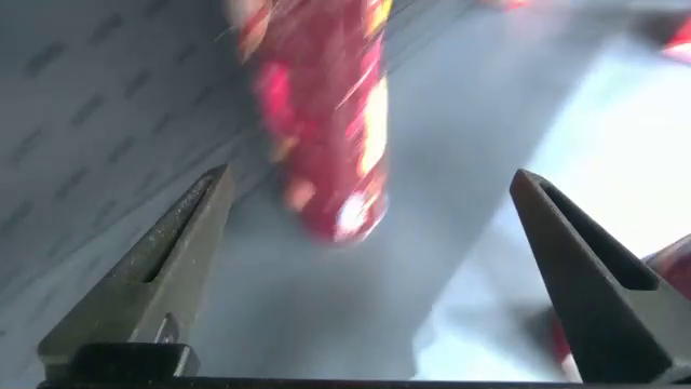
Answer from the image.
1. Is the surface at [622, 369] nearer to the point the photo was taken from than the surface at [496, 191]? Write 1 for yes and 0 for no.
1
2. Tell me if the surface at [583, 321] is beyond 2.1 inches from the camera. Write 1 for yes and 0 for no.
1
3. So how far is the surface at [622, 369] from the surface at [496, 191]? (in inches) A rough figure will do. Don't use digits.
eight inches
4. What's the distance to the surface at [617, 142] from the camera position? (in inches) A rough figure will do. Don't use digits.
twelve inches
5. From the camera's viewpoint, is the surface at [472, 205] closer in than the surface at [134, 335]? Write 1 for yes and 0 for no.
0
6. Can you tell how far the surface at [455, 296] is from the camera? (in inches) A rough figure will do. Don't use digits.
eight inches
